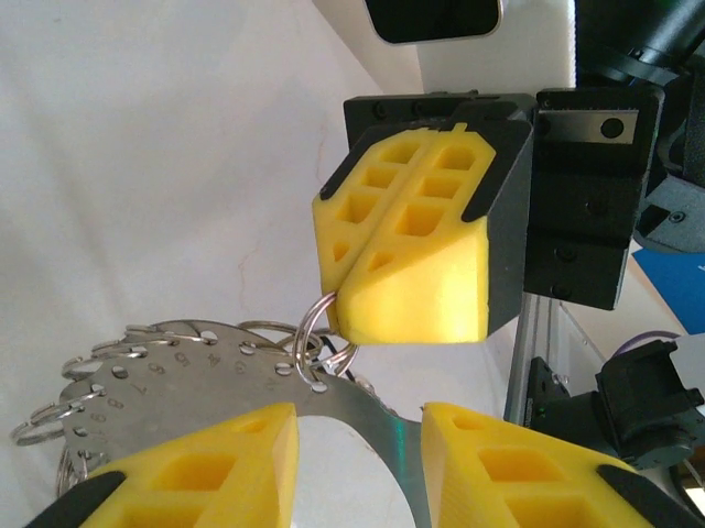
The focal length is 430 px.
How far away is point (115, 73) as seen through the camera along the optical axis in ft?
0.93

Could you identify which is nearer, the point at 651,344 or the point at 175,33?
the point at 175,33

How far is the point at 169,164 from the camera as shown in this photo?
0.28 metres

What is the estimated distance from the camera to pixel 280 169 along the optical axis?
356 mm

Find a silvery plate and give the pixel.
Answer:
(165, 374)

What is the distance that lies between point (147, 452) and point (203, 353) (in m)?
0.05

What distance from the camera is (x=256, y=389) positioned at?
120 millimetres

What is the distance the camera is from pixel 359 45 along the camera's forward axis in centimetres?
64.6

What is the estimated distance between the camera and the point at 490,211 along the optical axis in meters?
0.10

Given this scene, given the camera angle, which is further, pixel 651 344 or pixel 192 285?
pixel 651 344

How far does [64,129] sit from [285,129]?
0.615ft

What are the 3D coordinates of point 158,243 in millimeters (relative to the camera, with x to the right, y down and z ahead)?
(-111, -11, 246)

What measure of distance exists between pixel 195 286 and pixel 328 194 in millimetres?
154

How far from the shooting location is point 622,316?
67.5cm

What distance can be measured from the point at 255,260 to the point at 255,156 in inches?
3.85

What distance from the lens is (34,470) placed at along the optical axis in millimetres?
163

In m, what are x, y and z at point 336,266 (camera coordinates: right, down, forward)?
(-0.004, 0.001, 0.104)

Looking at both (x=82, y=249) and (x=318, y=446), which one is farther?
(x=318, y=446)
